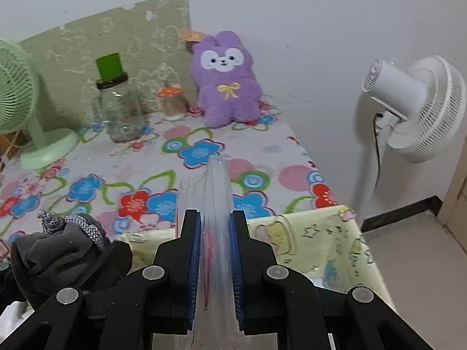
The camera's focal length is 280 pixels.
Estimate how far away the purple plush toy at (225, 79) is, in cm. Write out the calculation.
Physical span ~ 12.0 cm
Endpoints: (198, 86), (253, 72)
Apparent span = sqrt((253 - 198)**2 + (86 - 72)**2) = 57 px
Distance = focal length * physical span / apparent span = 280 * 12.0 / 57 = 58.9 cm
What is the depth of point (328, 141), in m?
0.794
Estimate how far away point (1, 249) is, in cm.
27.3
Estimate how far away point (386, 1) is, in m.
0.577
